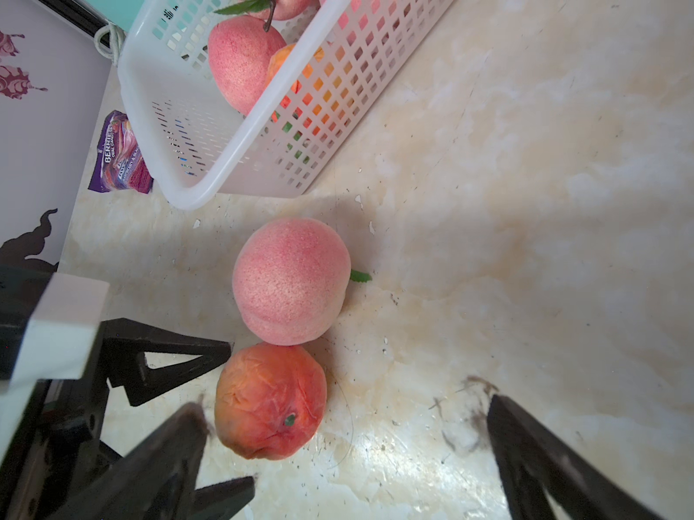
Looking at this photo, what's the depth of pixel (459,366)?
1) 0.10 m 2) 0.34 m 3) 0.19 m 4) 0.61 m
3

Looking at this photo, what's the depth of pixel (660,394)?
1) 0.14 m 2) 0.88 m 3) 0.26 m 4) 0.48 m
1

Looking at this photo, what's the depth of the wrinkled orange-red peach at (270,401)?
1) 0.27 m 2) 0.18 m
2

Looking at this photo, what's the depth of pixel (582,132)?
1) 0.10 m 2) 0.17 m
2

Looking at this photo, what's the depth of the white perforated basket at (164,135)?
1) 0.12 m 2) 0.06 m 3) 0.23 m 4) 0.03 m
3

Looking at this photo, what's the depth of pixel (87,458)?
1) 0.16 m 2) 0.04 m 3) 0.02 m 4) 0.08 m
1

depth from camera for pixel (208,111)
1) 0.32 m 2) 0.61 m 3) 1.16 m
1

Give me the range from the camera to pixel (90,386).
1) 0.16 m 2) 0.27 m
1

